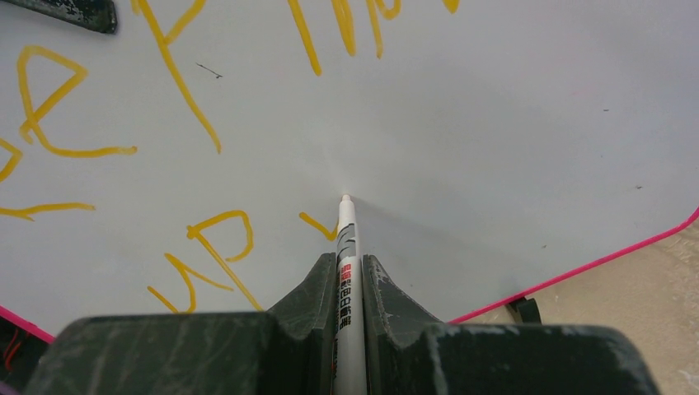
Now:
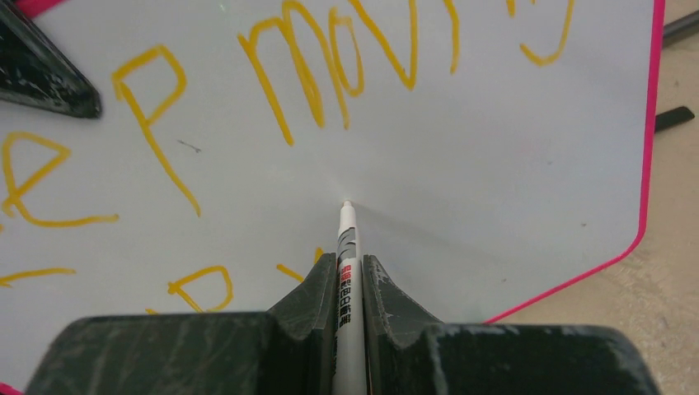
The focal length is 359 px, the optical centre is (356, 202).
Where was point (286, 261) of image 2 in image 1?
[306, 209]
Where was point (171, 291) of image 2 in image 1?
[190, 236]
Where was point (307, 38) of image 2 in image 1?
out of view
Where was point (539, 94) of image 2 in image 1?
[598, 22]
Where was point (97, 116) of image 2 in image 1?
[113, 30]
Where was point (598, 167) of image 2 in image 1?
[660, 116]
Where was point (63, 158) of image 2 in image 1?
[80, 79]
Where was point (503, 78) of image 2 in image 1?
[558, 1]
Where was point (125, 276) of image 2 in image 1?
[144, 217]
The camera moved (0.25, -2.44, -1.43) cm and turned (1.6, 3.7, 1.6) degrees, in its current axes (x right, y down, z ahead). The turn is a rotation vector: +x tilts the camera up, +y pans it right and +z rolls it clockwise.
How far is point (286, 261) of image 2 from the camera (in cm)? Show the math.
In image 1: (306, 209)
Lens distortion: small
With the camera's turn undone = (306, 209) rotated by (-1.6, -3.7, -1.6) degrees = (282, 221)
Disparity in y = 221 - 261 = -40 px
Pixels from centre = 221 - 202 = 19 px
Depth = (focal length * move down - pixels from centre * move ahead) / disparity = (359 * (-2.44) - 19 * (-1.43)) / (-40) = (-875.96 - (-27.17)) / (-40) = -848.79 / (-40) = 21.2 cm
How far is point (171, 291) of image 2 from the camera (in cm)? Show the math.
In image 1: (190, 236)
Lens distortion: small
With the camera's turn undone = (190, 236) rotated by (-1.6, -3.7, -1.6) degrees = (162, 253)
Disparity in y = 253 - 291 = -38 px
Pixels from centre = 253 - 202 = 51 px
Depth = (focal length * move down - pixels from centre * move ahead) / disparity = (359 * (-2.44) - 51 * (-1.43)) / (-38) = (-875.96 - (-72.93)) / (-38) = -803.03 / (-38) = 21.1 cm
